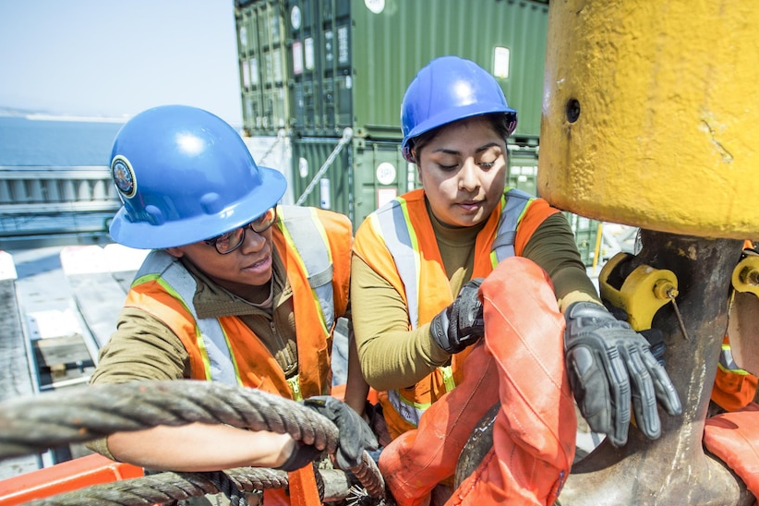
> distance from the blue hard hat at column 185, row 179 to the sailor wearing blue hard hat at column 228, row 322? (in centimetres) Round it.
roughly 28 centimetres
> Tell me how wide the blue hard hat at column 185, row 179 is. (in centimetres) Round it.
roughly 26 centimetres
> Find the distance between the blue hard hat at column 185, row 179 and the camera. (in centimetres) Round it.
roughly 123 centimetres
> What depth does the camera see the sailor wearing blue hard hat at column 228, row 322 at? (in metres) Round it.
roughly 1.33 metres
